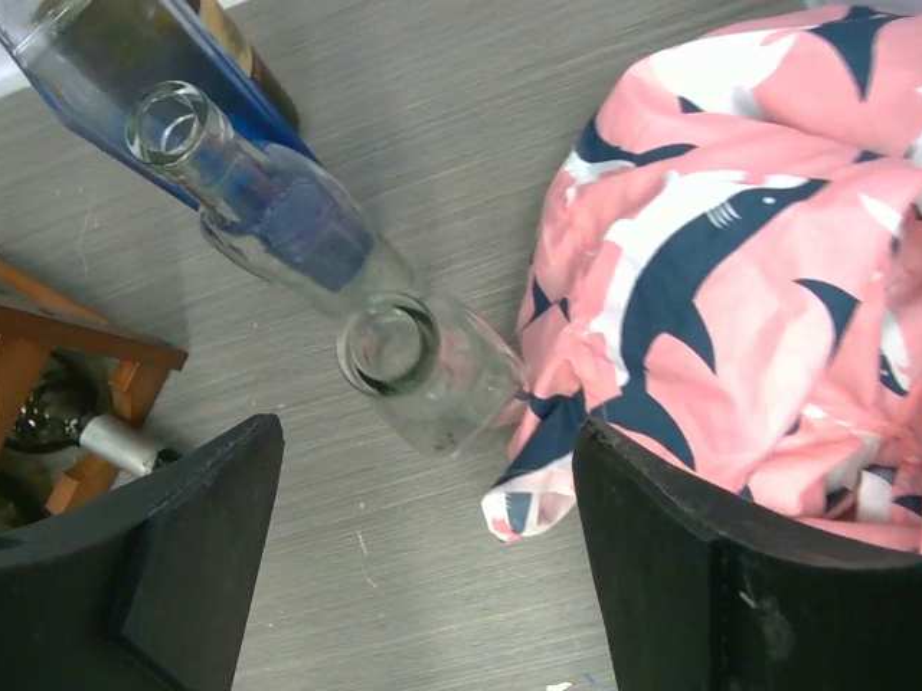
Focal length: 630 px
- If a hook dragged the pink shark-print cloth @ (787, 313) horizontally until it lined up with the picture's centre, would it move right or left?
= left
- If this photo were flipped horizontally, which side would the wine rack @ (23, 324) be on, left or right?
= right
